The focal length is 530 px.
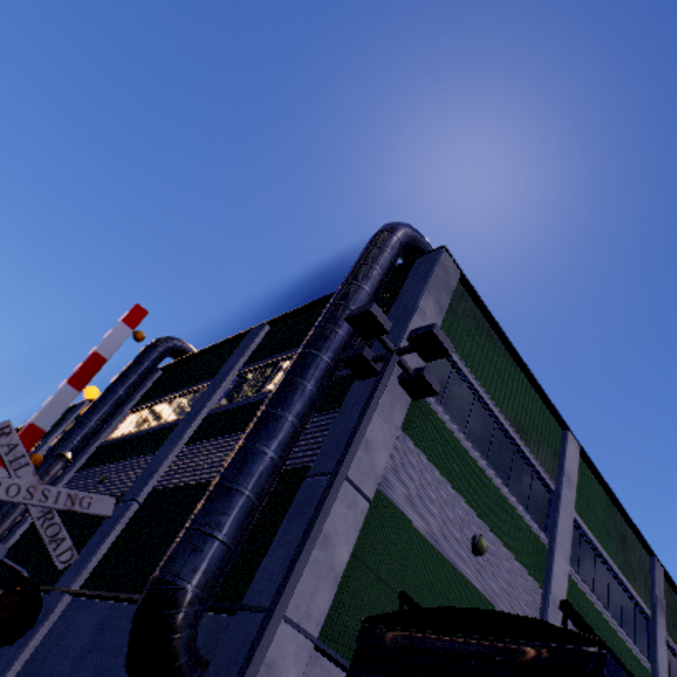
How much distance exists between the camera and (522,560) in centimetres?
1372

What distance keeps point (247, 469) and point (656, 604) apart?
1829 centimetres

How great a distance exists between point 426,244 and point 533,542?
354 inches

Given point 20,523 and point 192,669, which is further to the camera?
point 20,523

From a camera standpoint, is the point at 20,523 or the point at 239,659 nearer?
the point at 239,659

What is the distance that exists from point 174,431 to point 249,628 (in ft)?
32.5

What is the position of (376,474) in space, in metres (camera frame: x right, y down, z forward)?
(0.79, 2.67, 10.39)

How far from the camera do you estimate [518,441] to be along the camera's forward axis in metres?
15.2

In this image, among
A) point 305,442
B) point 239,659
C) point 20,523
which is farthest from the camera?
point 20,523

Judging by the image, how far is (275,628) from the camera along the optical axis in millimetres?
7206

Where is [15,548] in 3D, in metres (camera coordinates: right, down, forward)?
(-10.85, 7.19, 19.43)

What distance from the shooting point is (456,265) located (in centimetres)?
1474

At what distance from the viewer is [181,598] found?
27.0ft

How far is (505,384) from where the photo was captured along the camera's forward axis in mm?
15501

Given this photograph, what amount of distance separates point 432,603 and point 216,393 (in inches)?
383

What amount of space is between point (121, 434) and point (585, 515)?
1771cm

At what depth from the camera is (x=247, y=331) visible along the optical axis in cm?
2077

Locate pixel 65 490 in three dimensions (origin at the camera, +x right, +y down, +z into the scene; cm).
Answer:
(-348, 198, 728)

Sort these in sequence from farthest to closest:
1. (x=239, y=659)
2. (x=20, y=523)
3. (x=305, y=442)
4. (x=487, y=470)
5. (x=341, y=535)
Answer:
(x=20, y=523)
(x=487, y=470)
(x=305, y=442)
(x=341, y=535)
(x=239, y=659)

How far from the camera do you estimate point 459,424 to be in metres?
13.5

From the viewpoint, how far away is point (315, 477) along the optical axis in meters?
10.2

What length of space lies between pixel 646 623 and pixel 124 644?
59.4 feet

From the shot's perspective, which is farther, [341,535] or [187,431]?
[187,431]
